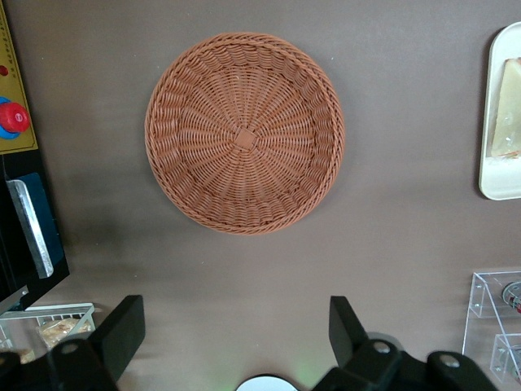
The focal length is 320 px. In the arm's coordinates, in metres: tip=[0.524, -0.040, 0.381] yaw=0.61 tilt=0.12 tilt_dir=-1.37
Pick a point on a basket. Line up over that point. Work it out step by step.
Basket: at (245, 120)
Where the gripper would land: (264, 169)
Error right in the image ~ -0.029 m
Error up in the image ~ 0.079 m
Image right, in the arm's axes = (cos(yaw), sin(yaw)) = (cos(0.61), sin(0.61)) = (0.820, 0.573)
Image up, in the arm's axes = (-sin(yaw), cos(yaw)) = (-0.573, 0.820)
Move = error right * image right + error up * image up = -0.029 * (0.820, 0.573) + 0.079 * (-0.573, 0.820) = (-0.069, 0.048) m
Goal = tip + move = (0.524, -0.040) + (-0.069, 0.048) = (0.455, 0.008) m
Length of the move = sqrt((-0.069)**2 + 0.048**2) = 0.084 m
Lined up to begin with (within 0.02 m)? 0.084 >= 0.02, so no
